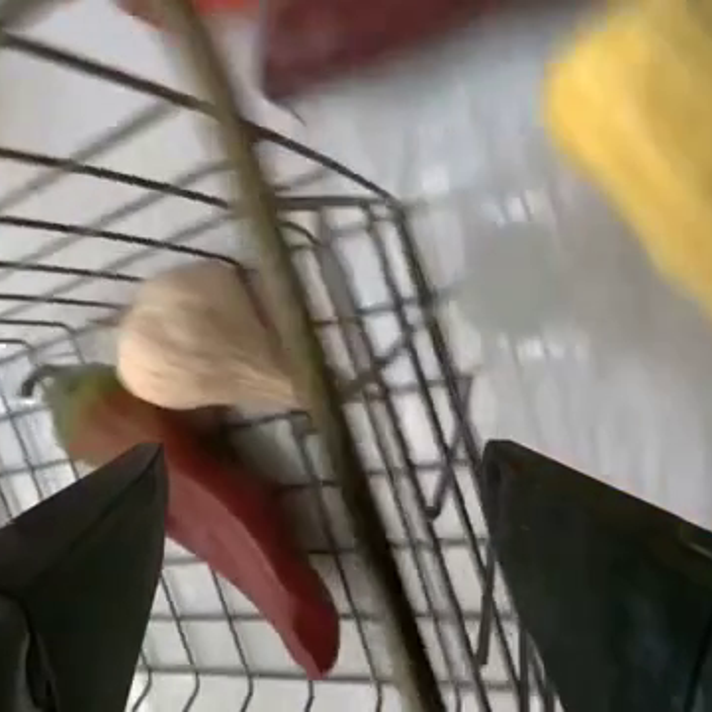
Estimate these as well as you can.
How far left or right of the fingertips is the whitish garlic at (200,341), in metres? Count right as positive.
-0.030
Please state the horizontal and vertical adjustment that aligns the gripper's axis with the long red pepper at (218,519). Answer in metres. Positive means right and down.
[-0.025, 0.056]
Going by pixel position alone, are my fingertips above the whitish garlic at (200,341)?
no
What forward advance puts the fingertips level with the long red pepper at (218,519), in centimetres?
7.1
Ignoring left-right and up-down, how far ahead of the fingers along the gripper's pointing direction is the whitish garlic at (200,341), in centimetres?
8.5
